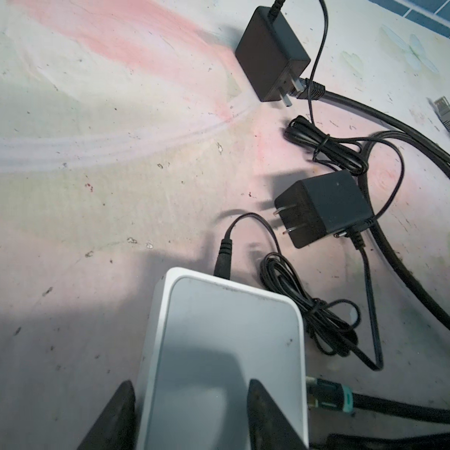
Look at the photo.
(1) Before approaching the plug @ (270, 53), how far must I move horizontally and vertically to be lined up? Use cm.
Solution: right by 6.3 centimetres, up by 12.3 centimetres
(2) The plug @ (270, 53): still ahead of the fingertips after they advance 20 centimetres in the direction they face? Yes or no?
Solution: no
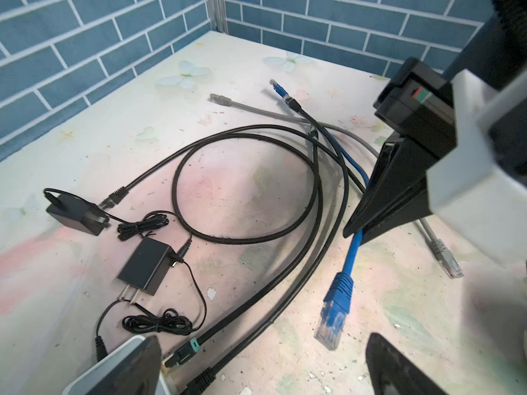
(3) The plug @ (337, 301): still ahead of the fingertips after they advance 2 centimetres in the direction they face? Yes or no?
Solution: yes
